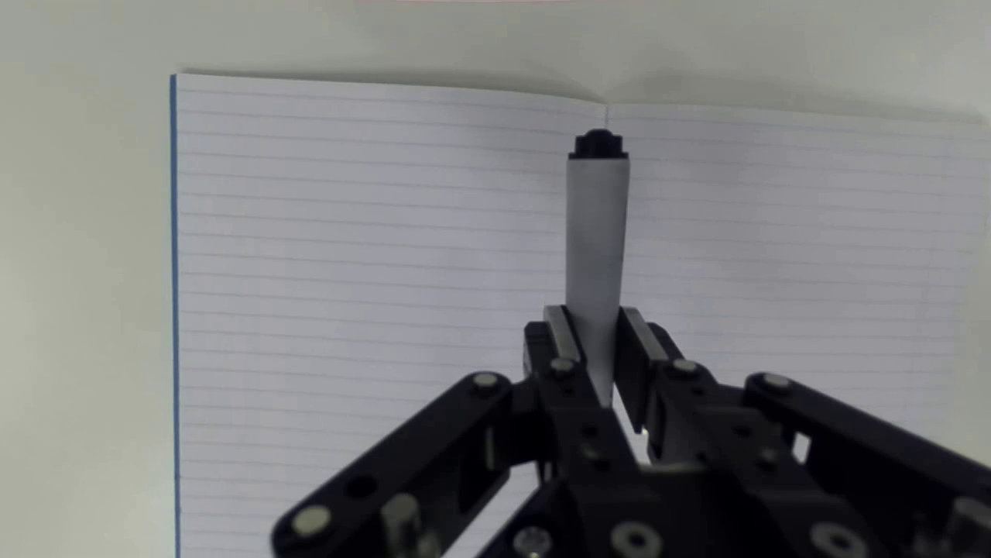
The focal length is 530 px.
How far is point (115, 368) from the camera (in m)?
0.220
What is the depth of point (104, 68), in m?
0.207
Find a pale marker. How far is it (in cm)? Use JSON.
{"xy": [595, 228], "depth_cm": 14.8}
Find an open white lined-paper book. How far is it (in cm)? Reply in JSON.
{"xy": [348, 271], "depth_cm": 22.0}
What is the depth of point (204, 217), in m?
0.214
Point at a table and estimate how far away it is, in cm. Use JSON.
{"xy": [85, 311], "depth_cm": 21.7}
